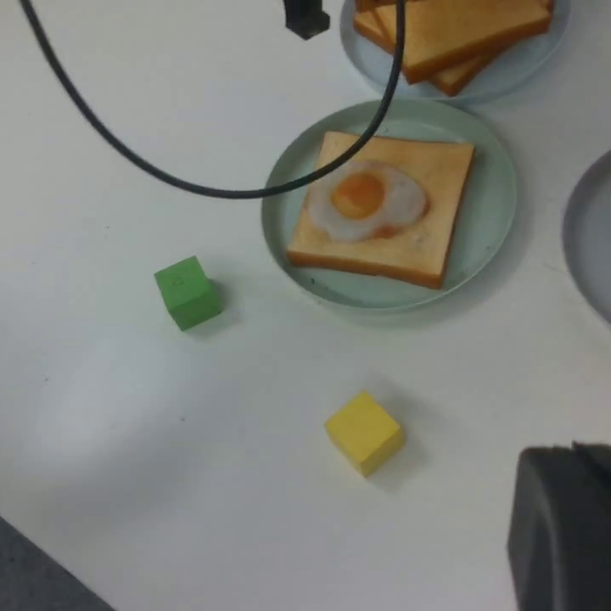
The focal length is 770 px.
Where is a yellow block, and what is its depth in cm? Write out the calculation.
Pixel: (364, 429)
Opposite edges: (343, 407), (388, 458)
Size in the image = sqrt((388 - 343)^2 + (458 - 407)^2) = 68 px
True size: about 4.3 cm
Distance = focal length * true size / size in the image = 770 * 4.3 / 68 = 48.7 cm
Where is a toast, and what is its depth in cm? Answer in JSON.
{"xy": [405, 255], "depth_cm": 54.5}
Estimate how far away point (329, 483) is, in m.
0.506
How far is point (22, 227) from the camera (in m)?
0.665
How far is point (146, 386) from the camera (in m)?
0.568
